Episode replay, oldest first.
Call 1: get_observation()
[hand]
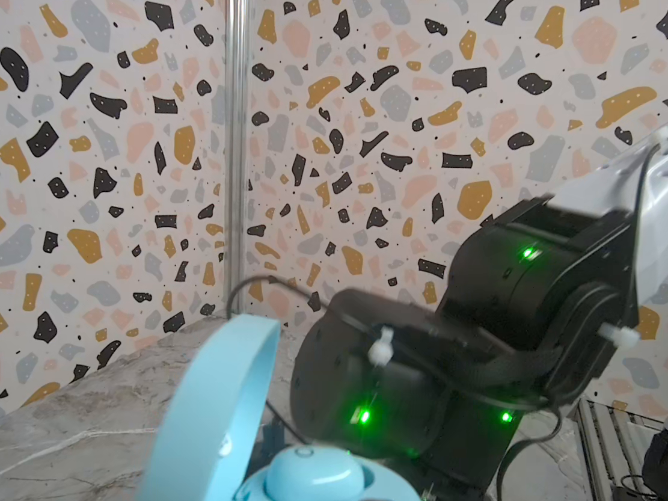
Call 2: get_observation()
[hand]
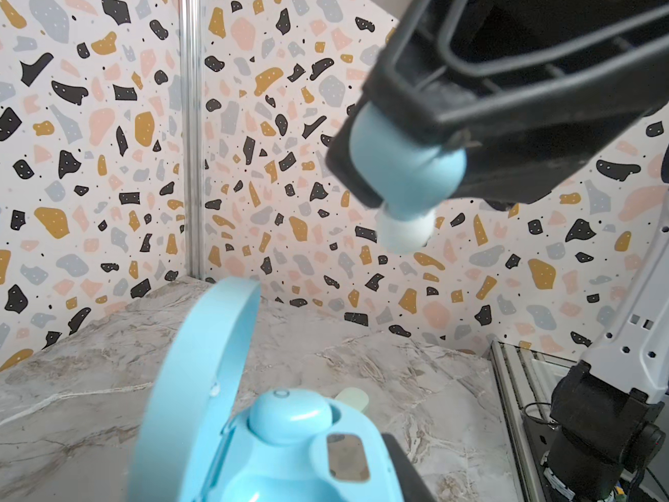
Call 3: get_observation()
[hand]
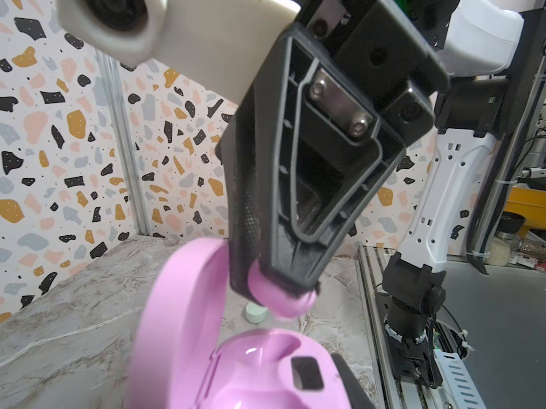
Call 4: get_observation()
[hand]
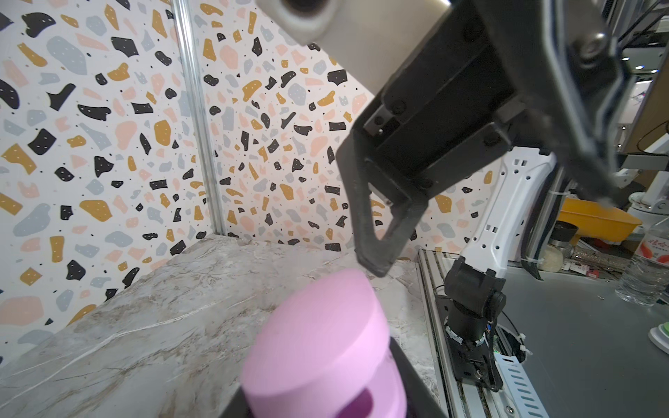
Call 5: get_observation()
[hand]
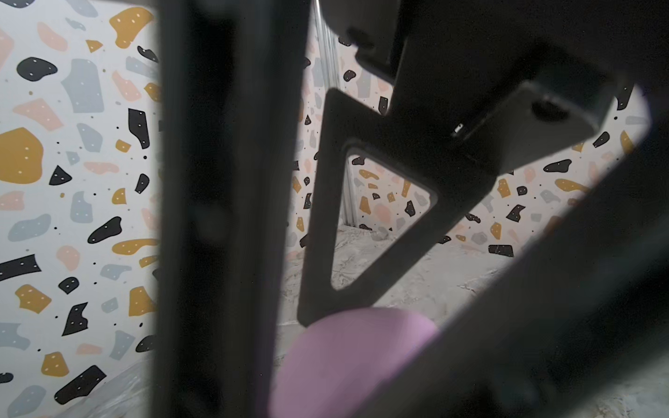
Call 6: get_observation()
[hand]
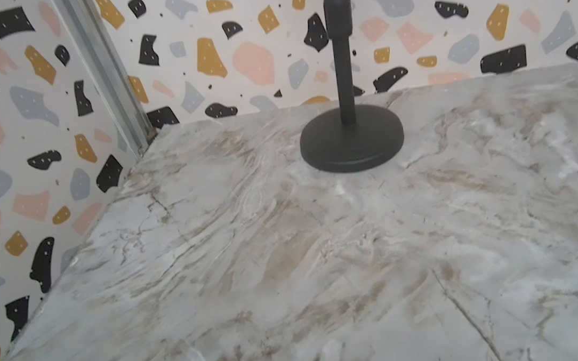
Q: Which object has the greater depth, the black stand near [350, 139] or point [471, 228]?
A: black stand near [350, 139]
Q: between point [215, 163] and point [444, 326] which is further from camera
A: point [215, 163]
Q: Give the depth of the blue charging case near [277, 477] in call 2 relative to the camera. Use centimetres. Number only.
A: 6.9
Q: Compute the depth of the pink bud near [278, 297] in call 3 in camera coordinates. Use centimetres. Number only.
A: 7.2
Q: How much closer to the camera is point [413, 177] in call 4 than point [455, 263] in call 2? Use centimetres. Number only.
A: 58.9
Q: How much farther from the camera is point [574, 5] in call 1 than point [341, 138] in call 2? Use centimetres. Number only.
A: 55.7
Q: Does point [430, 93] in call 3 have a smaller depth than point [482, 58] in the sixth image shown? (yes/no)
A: yes
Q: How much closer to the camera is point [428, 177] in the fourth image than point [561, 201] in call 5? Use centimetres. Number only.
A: 47.2
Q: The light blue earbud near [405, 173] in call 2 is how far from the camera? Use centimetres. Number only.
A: 6.0
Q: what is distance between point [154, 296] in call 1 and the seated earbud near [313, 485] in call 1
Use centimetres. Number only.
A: 74.5
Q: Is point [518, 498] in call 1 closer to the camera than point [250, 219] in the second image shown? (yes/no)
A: yes
